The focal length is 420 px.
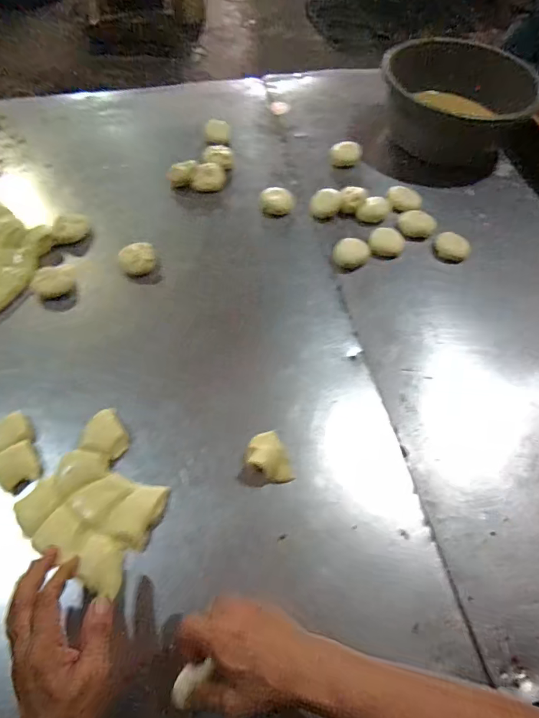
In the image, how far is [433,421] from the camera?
1.838ft

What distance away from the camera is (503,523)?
485mm

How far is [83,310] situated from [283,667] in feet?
1.702

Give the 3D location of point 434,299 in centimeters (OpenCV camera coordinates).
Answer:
(26.0, -9.3, 65.8)

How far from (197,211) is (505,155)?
62.0cm

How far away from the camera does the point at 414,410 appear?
567mm

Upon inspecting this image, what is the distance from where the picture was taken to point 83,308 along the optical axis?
24.78 inches

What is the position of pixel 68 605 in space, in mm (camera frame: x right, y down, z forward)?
(-207, 253, 431)

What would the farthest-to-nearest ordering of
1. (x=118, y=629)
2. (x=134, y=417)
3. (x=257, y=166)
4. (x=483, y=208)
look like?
(x=257, y=166)
(x=483, y=208)
(x=134, y=417)
(x=118, y=629)

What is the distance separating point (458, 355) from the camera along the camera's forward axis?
2.017 ft

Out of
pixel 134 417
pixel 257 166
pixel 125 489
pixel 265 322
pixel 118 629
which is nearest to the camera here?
pixel 118 629

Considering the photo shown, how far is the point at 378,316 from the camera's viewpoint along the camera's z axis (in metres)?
0.636

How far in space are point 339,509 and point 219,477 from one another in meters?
0.148

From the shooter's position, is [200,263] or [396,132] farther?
[396,132]

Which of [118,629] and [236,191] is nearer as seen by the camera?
[118,629]

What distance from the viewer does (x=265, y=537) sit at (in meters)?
0.477

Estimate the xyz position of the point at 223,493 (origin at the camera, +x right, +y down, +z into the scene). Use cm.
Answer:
(-5.4, 15.9, 49.7)

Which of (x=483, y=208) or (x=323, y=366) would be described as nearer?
(x=323, y=366)

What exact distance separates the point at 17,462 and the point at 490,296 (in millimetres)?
709

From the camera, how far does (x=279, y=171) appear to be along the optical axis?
82.7 cm

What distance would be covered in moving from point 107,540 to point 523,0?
5.193ft

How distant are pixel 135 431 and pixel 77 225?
1.328 feet

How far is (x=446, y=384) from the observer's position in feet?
1.932
